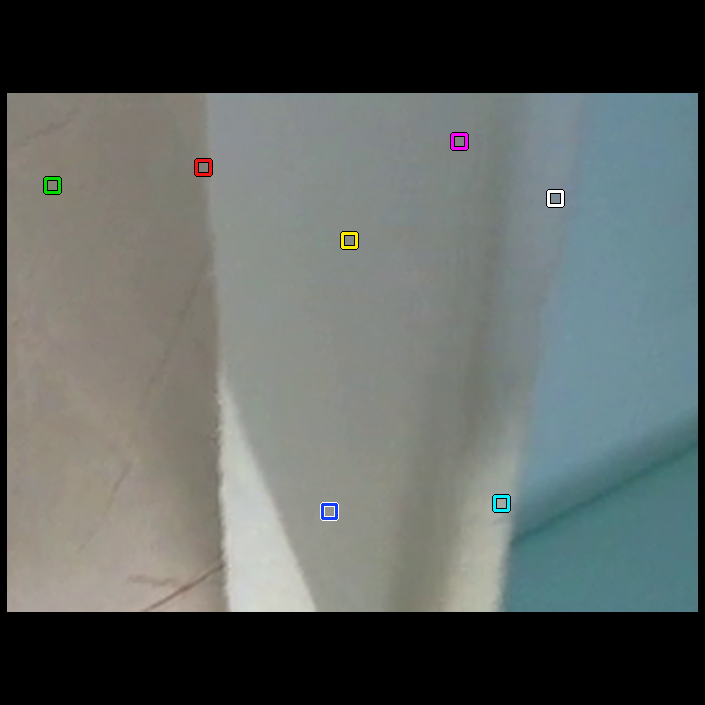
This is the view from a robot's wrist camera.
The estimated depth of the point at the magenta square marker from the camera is 3 inches.
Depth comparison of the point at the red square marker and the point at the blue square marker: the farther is the point at the red square marker.
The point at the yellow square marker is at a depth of 3 inches.
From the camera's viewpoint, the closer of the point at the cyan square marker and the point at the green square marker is the point at the cyan square marker.
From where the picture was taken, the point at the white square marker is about 3 inches away.
